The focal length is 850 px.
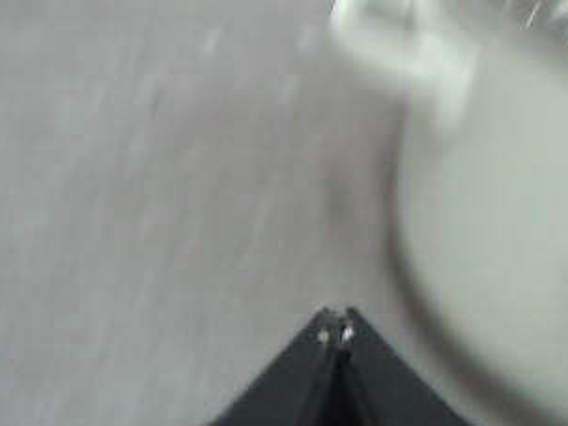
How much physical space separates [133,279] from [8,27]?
29.1 centimetres

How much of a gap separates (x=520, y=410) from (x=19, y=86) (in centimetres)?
34.6

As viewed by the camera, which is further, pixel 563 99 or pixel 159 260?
pixel 159 260

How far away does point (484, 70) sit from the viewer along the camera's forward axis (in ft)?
0.83

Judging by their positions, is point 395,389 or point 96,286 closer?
point 395,389

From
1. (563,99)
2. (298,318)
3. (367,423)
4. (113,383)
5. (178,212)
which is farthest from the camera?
(178,212)

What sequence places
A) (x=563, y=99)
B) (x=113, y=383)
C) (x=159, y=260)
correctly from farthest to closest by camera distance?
(x=159, y=260) → (x=113, y=383) → (x=563, y=99)

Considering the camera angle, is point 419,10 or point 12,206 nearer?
point 419,10

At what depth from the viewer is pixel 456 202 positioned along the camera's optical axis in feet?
0.93

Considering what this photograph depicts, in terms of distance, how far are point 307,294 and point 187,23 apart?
0.976 feet

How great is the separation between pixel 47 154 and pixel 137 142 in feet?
0.15

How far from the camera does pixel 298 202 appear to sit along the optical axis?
16.20 inches

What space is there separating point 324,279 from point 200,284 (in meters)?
0.05

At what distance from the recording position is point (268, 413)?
9.7 cm

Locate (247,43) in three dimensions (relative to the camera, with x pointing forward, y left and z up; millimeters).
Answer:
(566, 25, 114)

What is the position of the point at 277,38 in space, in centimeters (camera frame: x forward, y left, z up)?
(57.3, 0.5, 11.9)

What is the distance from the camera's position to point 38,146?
45.2 centimetres

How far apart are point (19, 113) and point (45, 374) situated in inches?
8.13

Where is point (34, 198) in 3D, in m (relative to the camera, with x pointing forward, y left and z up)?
(0.413, 0.118, 0.007)

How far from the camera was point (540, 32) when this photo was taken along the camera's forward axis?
0.23 metres

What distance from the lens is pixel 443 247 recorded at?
0.30 m

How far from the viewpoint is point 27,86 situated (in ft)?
1.67

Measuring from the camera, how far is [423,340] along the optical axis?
337 millimetres
